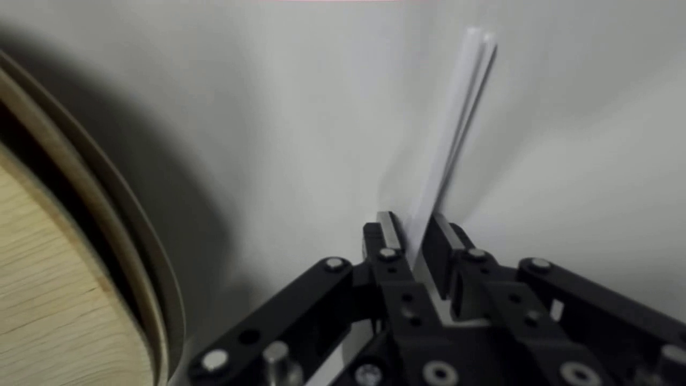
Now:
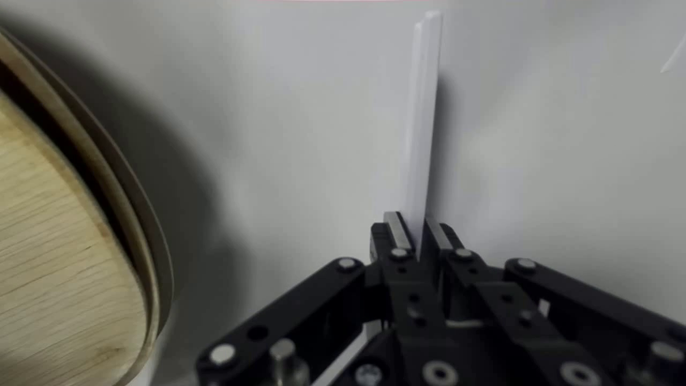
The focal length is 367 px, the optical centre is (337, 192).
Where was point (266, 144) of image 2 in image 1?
[291, 174]
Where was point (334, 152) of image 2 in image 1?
[367, 184]
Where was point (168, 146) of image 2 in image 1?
[182, 175]
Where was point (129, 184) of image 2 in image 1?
[137, 224]
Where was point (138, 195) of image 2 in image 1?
[146, 236]
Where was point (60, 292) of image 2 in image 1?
[61, 335]
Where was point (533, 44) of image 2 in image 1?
[608, 63]
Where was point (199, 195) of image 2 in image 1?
[215, 229]
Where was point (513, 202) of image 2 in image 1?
[573, 242]
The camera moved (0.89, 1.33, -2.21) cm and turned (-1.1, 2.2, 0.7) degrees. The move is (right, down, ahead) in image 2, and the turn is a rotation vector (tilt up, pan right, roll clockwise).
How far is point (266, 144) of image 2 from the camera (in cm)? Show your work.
Match in image 1: (291, 174)
Lens distortion: small
Corrected for the turn = (291, 174) rotated by (1.1, -2.2, -0.7) degrees = (276, 167)
Shift in y = 167 - 144 = 23 px
Pixels from centre = 167 - 192 = -25 px
Depth = (focal length * move down - pixels from centre * move ahead) / shift = (367 * 1.33 - (-25) * (-2.21)) / 23 = (488.11 - 55.25) / 23 = 432.86 / 23 = 18.8 cm
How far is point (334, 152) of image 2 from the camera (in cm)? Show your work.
Match in image 1: (367, 184)
Lens distortion: small
Corrected for the turn = (367, 184) rotated by (1.1, -2.2, -0.7) degrees = (353, 177)
Shift in y = 177 - 152 = 25 px
Pixels from centre = 177 - 192 = -15 px
Depth = (focal length * move down - pixels from centre * move ahead) / shift = (367 * 1.33 - (-15) * (-2.21)) / 25 = (488.11 - 33.15) / 25 = 454.96 / 25 = 18.2 cm
